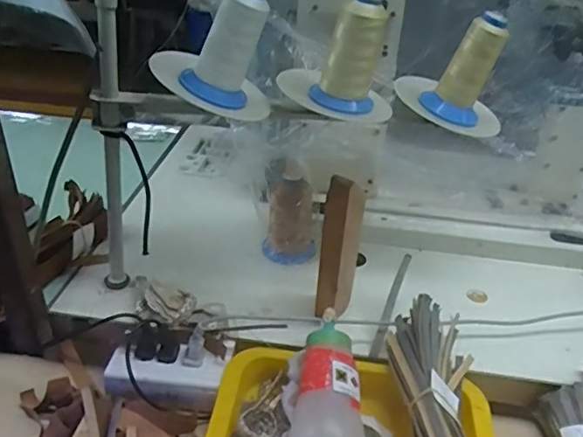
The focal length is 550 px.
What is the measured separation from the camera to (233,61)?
52.7 centimetres

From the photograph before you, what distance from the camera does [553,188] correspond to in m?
0.795

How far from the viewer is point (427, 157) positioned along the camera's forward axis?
90.0cm

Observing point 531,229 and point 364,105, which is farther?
point 531,229

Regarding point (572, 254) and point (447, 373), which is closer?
point (447, 373)

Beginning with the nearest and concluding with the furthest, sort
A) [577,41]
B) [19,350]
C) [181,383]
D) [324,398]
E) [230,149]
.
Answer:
1. [324,398]
2. [181,383]
3. [19,350]
4. [577,41]
5. [230,149]

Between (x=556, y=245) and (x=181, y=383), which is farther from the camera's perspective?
(x=556, y=245)

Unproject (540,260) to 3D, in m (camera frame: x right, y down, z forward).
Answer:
(0.328, 0.055, 0.727)

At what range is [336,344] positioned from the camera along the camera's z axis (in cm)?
53.2

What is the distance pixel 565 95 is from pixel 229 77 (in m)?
0.471

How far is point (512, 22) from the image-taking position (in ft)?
2.301

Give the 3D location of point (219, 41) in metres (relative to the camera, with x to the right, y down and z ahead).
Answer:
(-0.067, -0.165, 0.514)

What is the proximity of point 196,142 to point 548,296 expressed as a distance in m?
0.607

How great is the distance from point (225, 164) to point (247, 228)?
0.676 feet

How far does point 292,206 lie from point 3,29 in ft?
1.164

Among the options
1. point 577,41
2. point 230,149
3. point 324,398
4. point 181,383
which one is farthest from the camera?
point 230,149

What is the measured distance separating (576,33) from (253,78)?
421 millimetres

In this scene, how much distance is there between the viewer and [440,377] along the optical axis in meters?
0.509

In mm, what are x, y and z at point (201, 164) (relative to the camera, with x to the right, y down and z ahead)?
(-150, -89, 917)

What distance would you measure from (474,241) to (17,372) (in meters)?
0.566

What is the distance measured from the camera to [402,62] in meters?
0.735

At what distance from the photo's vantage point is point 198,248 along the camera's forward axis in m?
0.741

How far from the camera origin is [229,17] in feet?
1.638
